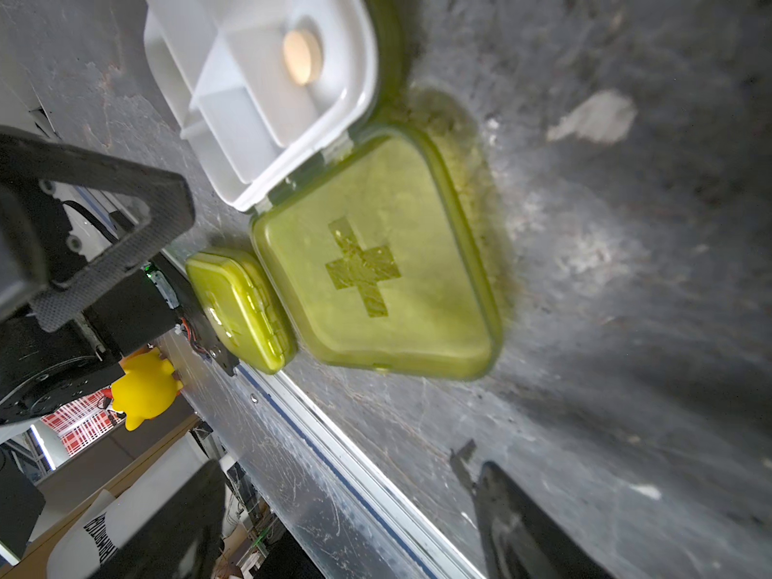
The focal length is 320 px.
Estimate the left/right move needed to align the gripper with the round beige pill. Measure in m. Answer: 0.014 m left
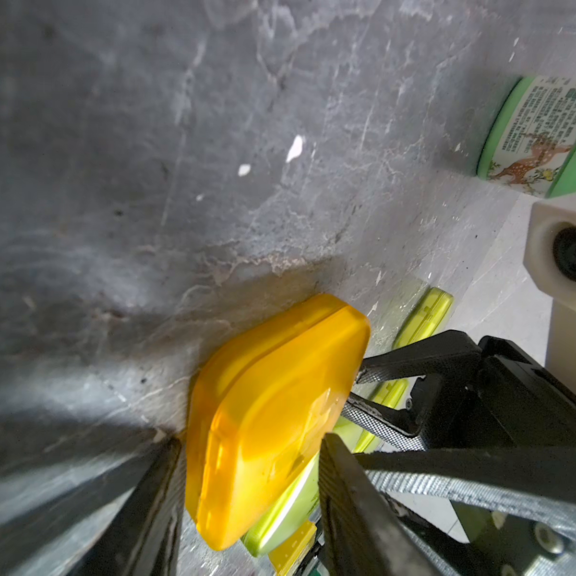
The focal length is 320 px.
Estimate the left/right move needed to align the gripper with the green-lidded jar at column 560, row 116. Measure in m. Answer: 0.169 m right
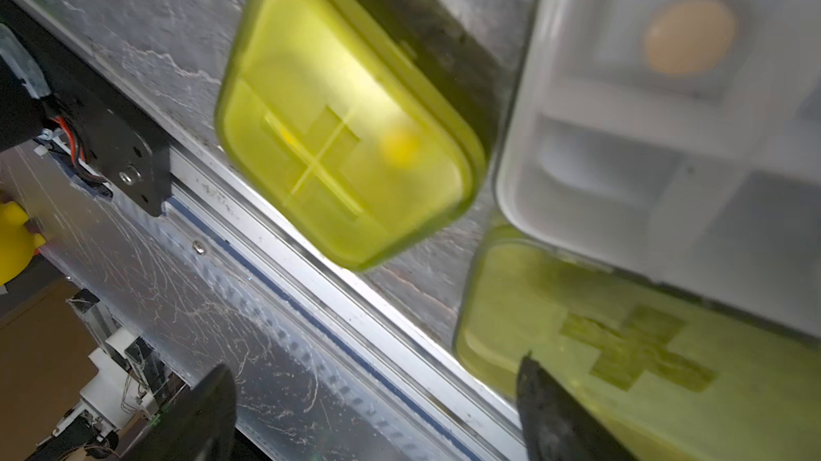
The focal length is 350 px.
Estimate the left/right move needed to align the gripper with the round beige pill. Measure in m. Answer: 0.054 m right
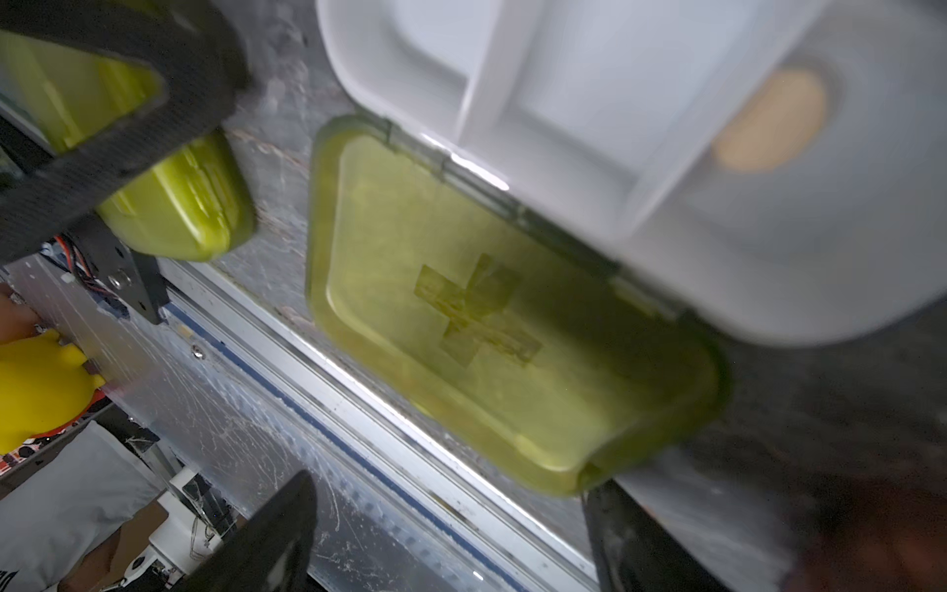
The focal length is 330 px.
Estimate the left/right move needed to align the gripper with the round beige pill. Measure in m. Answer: 0.046 m right
